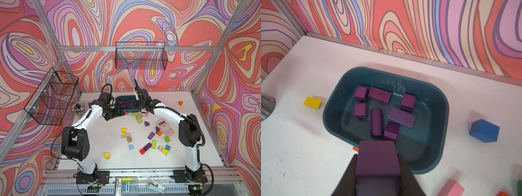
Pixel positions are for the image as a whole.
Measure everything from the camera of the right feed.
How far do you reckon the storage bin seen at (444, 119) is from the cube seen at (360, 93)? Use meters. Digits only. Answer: 0.195
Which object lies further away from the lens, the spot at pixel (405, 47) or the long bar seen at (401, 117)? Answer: spot at pixel (405, 47)
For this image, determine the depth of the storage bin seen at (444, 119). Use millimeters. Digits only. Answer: 218
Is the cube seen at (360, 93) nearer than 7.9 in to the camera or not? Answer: no
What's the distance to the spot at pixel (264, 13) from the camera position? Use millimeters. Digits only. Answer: 349
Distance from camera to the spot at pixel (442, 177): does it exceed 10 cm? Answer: yes
